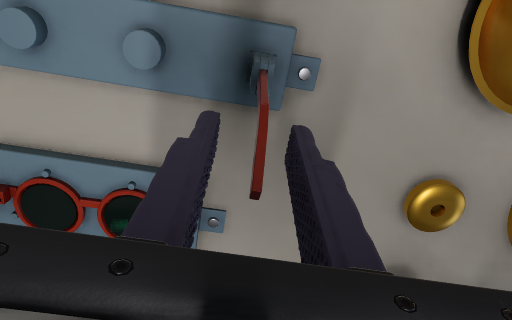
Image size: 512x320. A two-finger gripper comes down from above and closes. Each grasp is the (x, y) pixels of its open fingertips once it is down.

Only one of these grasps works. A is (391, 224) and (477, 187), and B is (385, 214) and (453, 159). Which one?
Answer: A

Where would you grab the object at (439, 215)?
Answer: [[396, 226], [468, 178]]

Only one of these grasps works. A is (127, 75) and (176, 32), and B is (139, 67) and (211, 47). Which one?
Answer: A

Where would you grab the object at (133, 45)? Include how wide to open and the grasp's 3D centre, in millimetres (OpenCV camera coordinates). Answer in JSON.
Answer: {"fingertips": [[130, 13], [161, 82]], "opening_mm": 48, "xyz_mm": [-75, -76, 242]}

